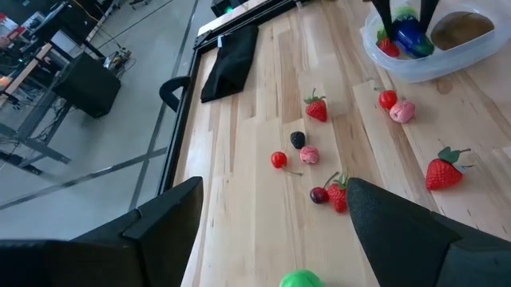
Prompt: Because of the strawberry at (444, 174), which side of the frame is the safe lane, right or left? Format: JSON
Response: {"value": "left"}

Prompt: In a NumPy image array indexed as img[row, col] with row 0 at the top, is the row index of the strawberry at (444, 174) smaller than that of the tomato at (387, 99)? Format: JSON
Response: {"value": "no"}

